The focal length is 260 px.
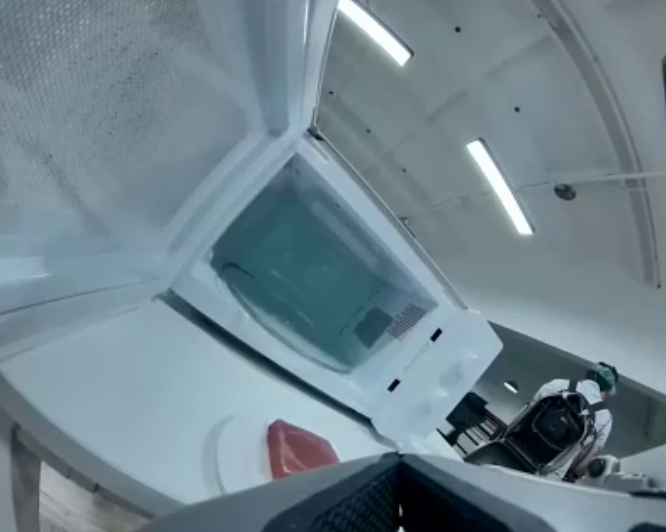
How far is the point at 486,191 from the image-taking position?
11.165 feet

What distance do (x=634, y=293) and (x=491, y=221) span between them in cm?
225.5

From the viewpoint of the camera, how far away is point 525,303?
2.948 meters

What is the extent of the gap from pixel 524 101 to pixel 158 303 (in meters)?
3.347

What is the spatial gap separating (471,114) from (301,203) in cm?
341.7

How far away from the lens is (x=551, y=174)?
2.340 m

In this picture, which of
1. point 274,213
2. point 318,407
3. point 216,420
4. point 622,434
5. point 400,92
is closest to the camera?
point 216,420

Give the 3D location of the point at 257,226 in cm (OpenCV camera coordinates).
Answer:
(-14.8, -7.8, 52.2)

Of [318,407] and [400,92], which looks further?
[400,92]

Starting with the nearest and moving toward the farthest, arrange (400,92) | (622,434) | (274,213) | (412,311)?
(412,311) → (274,213) → (622,434) → (400,92)

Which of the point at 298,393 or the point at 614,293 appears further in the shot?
the point at 614,293

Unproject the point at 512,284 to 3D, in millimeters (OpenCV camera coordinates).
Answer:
(2668, 177, 3259)

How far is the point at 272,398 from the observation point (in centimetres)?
26.2

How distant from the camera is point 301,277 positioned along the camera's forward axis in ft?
1.796

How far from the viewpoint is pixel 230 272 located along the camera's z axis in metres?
0.413

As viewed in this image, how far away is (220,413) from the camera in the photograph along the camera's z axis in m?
0.182

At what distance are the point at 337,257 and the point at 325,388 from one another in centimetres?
29.9

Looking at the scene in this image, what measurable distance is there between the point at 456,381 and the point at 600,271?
363.8cm

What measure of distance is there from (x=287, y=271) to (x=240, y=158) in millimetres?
328

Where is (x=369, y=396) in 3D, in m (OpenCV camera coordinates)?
(0.047, 0.188, 0.335)

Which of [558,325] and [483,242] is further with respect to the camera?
[483,242]

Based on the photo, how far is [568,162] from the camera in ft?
6.772

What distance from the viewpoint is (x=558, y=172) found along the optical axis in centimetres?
224.4
